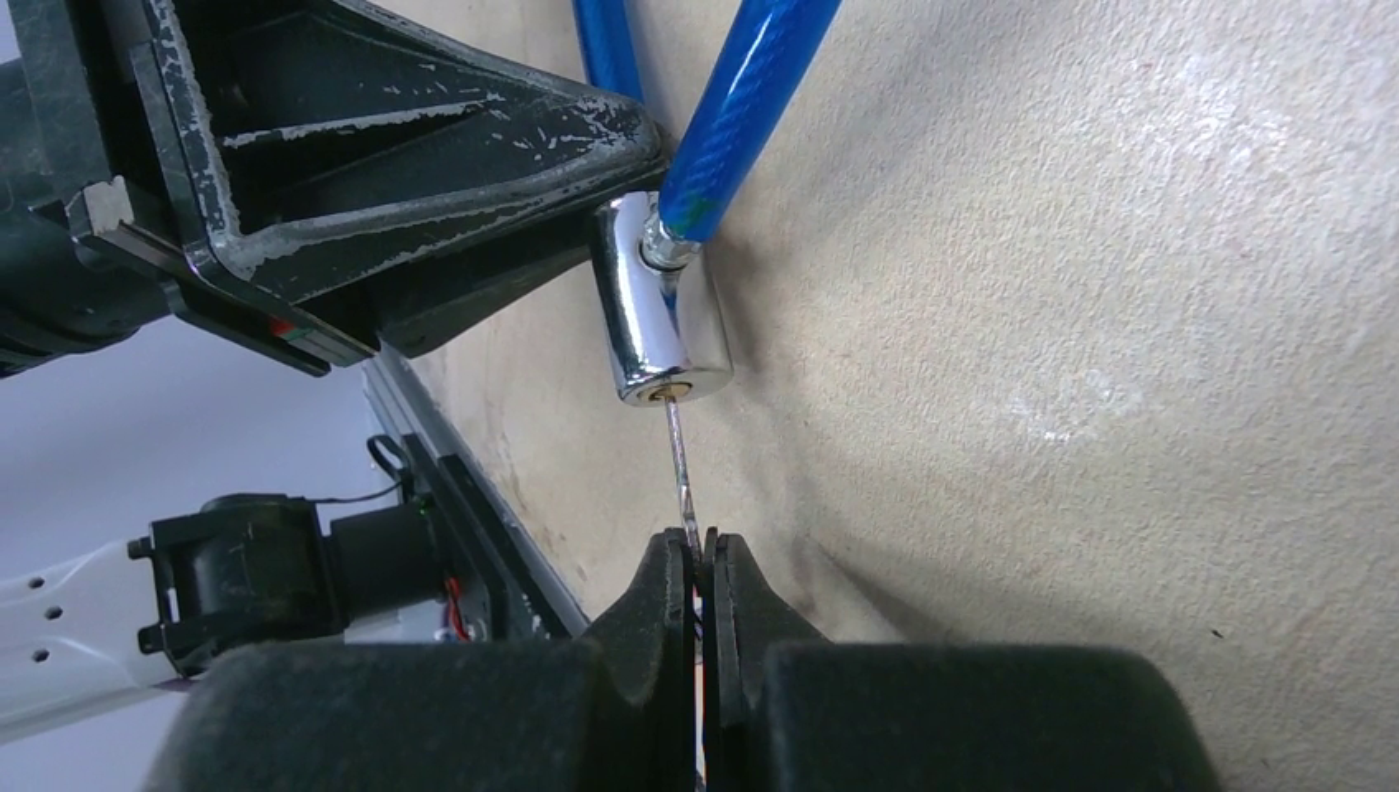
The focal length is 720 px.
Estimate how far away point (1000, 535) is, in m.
0.113
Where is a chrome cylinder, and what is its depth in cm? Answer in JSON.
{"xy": [667, 342], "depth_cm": 14.0}
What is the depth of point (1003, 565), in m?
0.114
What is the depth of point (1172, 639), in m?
0.093
